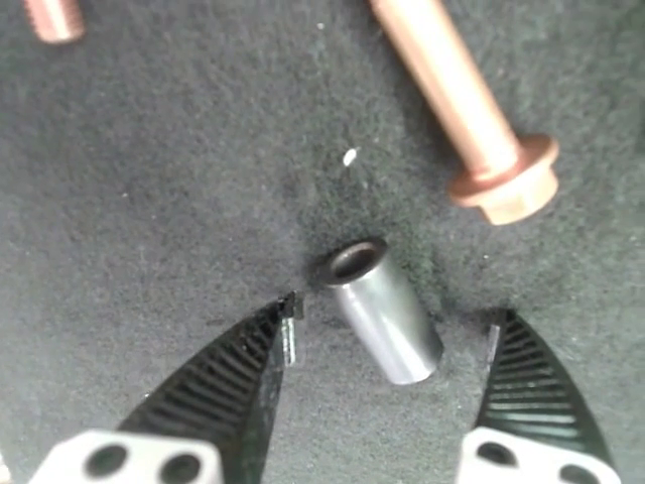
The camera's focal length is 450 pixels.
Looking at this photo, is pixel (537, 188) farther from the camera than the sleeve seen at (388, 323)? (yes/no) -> no
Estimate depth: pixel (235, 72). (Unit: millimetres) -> Roughly 99 mm from the viewpoint.
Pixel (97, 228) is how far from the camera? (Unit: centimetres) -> About 13.6 cm.
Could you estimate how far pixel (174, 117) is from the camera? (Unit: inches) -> I'd say 4.3 in.
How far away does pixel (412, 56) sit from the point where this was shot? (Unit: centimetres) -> Around 8.4 cm.
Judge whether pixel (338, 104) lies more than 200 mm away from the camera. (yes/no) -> no
